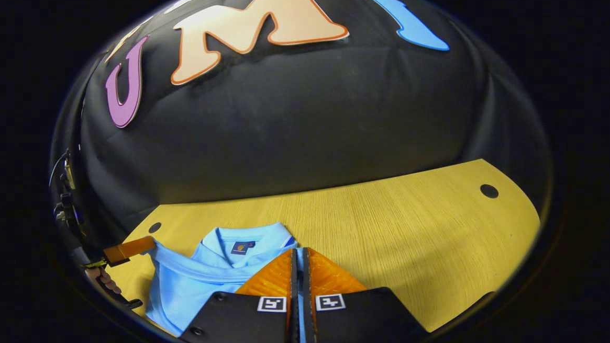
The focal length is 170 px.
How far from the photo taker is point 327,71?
0.248 m

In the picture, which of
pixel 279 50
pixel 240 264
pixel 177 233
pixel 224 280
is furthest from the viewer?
pixel 177 233

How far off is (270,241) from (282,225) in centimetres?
4.3

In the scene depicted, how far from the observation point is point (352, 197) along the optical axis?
0.326 meters

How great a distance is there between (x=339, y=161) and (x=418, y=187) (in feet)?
0.625

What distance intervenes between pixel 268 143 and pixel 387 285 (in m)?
0.326

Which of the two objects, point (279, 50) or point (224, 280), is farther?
point (279, 50)

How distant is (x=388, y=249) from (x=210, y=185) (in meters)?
0.398

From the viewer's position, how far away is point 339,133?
30.5cm

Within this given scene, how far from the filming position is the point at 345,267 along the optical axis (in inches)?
7.20

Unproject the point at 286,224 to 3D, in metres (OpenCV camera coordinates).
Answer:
(-0.033, 0.109, 0.289)

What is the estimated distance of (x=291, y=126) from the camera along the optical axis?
11.73 inches

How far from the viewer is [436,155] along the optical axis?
32.5cm

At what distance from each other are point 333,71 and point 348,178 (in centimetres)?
25.0

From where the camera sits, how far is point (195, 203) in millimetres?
422

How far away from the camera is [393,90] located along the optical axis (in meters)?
0.259

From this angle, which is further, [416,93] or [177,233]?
[177,233]

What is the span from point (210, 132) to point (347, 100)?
0.905 feet

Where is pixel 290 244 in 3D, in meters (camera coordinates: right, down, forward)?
(-0.020, 0.124, 0.227)

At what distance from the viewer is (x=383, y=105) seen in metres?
0.276

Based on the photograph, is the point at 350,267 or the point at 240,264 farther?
the point at 240,264

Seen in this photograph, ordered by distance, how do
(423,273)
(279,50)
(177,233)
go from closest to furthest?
(423,273) → (279,50) → (177,233)

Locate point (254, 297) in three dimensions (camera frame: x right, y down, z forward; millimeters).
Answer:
(-25, 72, 58)
